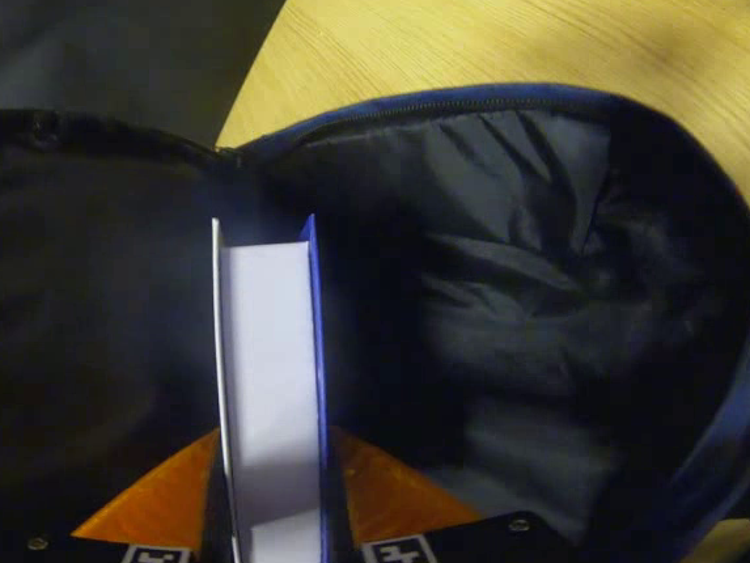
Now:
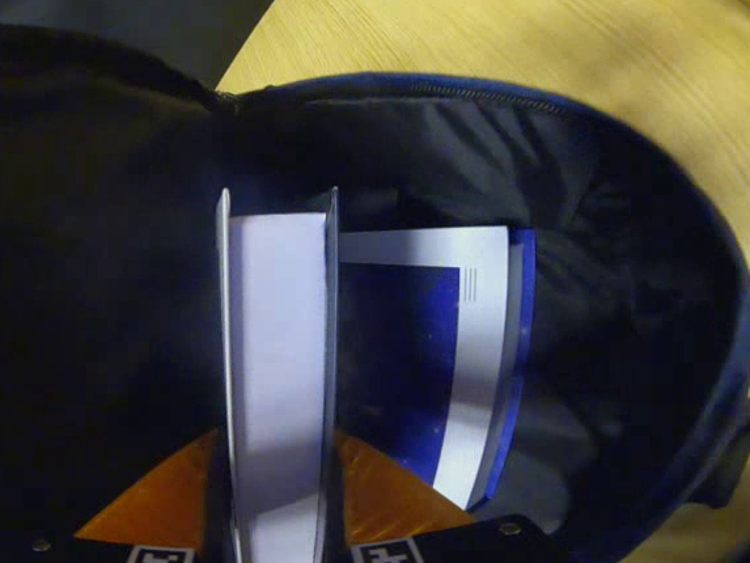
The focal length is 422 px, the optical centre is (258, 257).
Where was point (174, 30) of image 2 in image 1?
[166, 87]
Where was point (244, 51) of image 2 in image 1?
[237, 104]
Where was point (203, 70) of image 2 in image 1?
[198, 128]
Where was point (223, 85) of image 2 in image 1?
[221, 141]
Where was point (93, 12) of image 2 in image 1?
[85, 71]
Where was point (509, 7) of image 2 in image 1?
[478, 18]
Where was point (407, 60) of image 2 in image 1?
[389, 90]
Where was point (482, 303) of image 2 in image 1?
moved
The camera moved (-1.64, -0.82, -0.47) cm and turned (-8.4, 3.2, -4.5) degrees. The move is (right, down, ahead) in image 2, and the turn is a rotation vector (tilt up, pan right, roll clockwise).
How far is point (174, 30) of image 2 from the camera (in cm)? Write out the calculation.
Same point in image 1: (166, 87)
Lens distortion: too large to triangulate
Estimated depth ≈ 42.3 cm
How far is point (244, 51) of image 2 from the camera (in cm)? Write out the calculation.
Same point in image 1: (237, 104)
Lens distortion: too large to triangulate
Estimated depth ≈ 48.7 cm
